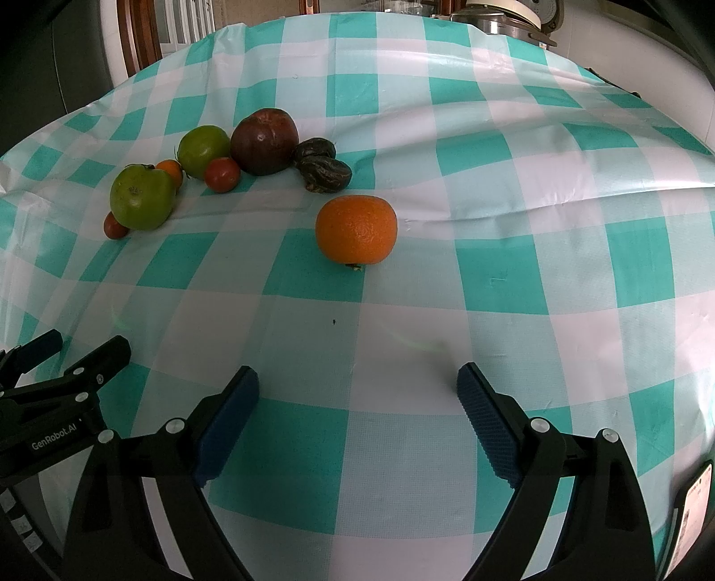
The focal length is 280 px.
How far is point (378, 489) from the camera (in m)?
0.078
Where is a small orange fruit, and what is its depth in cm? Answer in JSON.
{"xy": [356, 229], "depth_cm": 11.4}
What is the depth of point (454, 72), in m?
0.191
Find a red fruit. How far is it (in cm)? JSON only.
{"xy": [222, 176], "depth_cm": 18.1}
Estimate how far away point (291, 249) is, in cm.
14.8
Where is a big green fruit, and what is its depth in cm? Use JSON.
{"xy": [142, 194], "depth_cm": 14.1}
